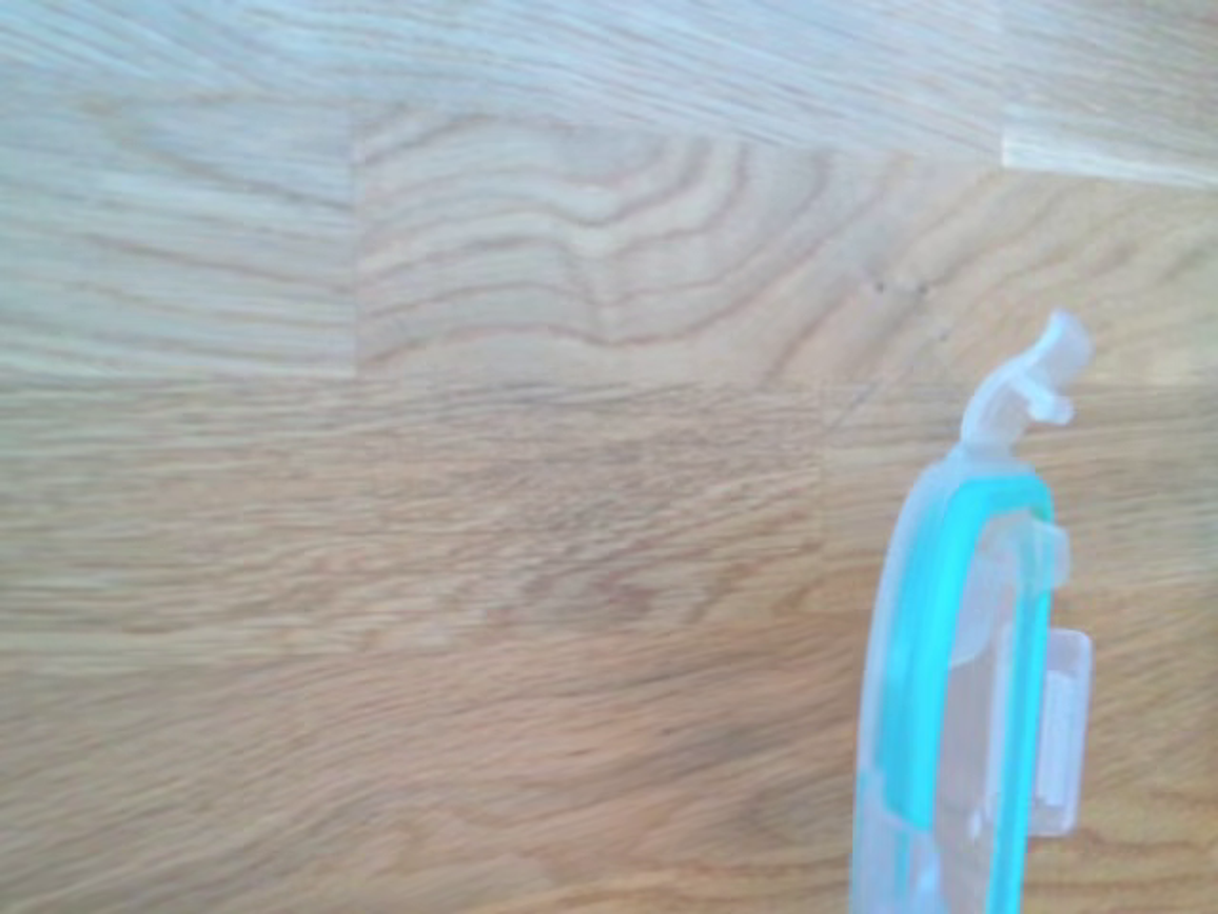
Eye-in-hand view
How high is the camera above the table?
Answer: approx. 8.4 inches
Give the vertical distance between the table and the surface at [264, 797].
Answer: approx. 0.0 inches
